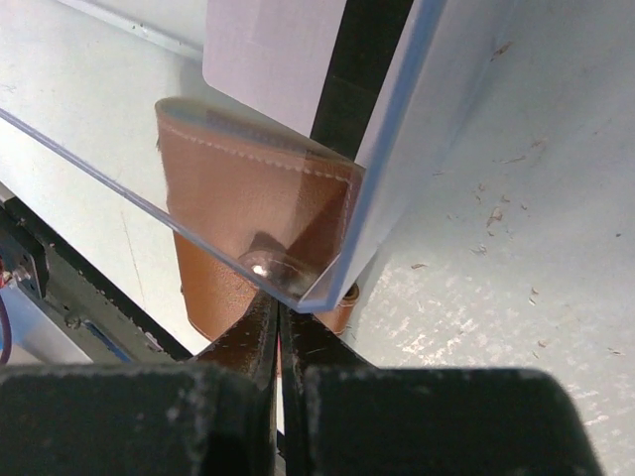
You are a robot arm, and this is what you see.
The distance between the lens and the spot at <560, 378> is 13cm.
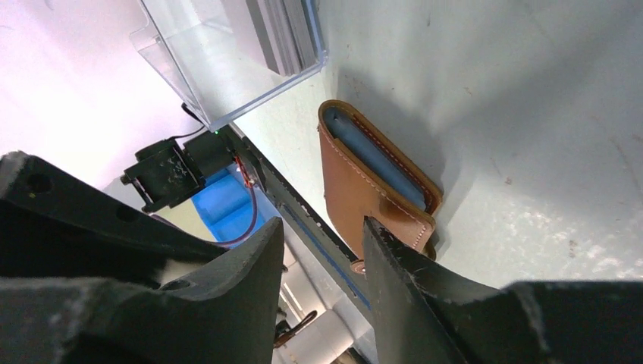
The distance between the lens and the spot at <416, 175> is 14cm.
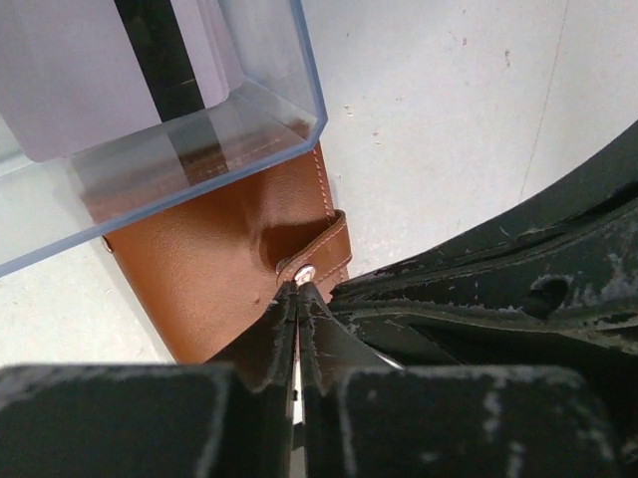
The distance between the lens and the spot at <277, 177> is 15cm.
